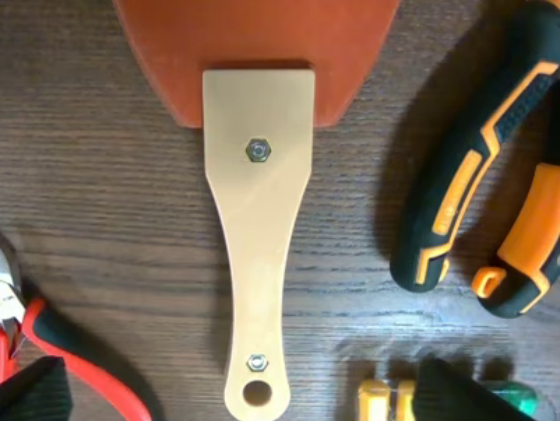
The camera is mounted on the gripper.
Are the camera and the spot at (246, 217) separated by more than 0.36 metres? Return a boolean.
False

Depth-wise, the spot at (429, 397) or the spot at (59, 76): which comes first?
spot at (429, 397)

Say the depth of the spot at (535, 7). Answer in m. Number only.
0.139

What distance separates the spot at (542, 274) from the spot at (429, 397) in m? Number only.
0.088

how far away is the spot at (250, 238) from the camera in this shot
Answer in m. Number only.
0.150

